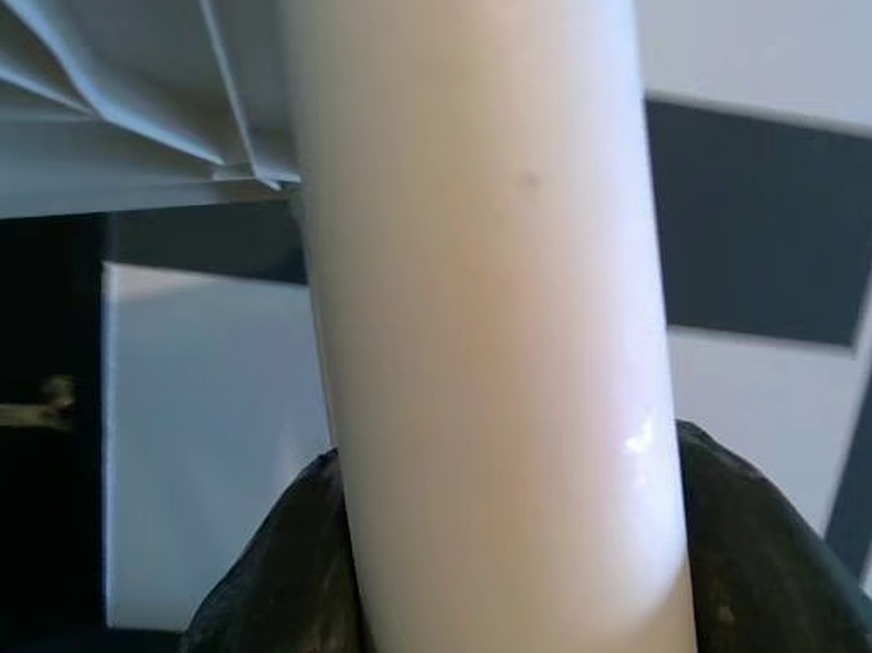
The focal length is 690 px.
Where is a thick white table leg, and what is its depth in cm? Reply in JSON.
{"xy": [472, 123], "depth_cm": 6.0}
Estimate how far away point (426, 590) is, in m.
0.065
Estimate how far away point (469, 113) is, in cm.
6.0
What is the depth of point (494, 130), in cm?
6.0
